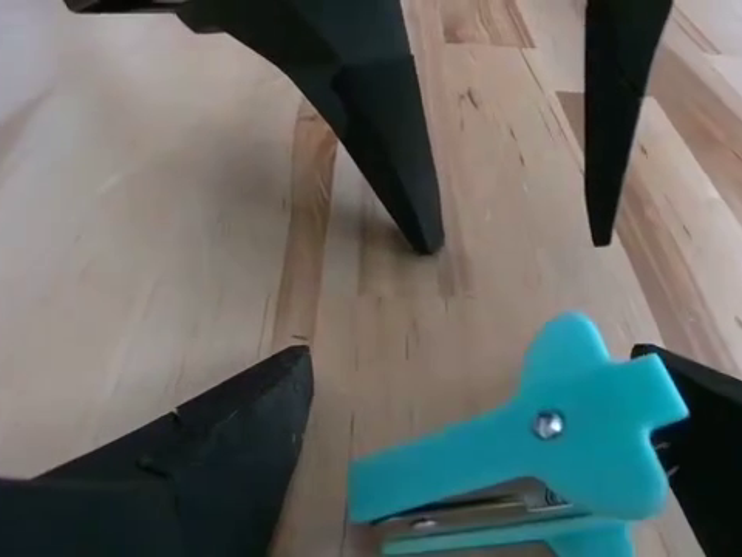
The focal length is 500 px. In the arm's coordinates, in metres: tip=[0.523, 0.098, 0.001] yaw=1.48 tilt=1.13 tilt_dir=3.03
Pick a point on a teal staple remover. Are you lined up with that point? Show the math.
Teal staple remover: pixel (523, 449)
Where the gripper would land if lowered vertically: (477, 385)
Offset right in the picture: about 0.002 m
Offset up in the picture: about -0.029 m
Picture right, in the arm's axes = (cos(yaw), sin(yaw)) = (cos(1.48), sin(1.48)) = (0.091, 0.996)
Picture up, in the arm's axes = (-sin(yaw), cos(yaw)) = (-0.996, 0.091)
Move = offset right * picture right + offset up * picture up = 0.002 * (0.091, 0.996) + (-0.029) * (-0.996, 0.091) = (0.029, -0.001) m
New position = tip + move = (0.523, 0.098) + (0.029, -0.001) = (0.552, 0.097) m
Length of the move = sqrt(0.029^2 + (-0.001)^2) = 0.029 m
Lined up (within 0.02 m)? 0.029 >= 0.02, so no
